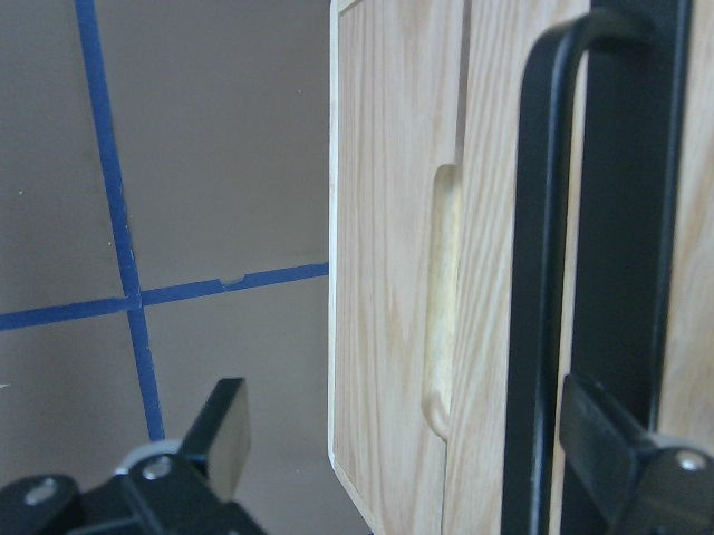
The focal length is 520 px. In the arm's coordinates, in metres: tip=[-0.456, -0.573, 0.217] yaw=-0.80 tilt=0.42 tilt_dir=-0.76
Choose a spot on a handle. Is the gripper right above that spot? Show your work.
Handle: at (604, 28)
Going straight down, the gripper lands at: (259, 269)
Error right in the image ~ 0.040 m
Error up in the image ~ 0.100 m
Image right, in the arm's axes = (cos(yaw), sin(yaw)) = (cos(-0.80), sin(-0.80)) = (0.697, -0.717)
Image up, in the arm's axes = (-sin(yaw), cos(yaw)) = (0.717, 0.697)
Move = error right * image right + error up * image up = 0.040 * (0.697, -0.717) + 0.100 * (0.717, 0.697) = (0.100, 0.041) m
Target = tip + move = (-0.456, -0.573) + (0.100, 0.041) = (-0.356, -0.532) m
Distance to move = sqrt(0.100**2 + 0.041**2) = 0.108 m
Lined up (within 0.02 m)? 0.108 >= 0.02, so no
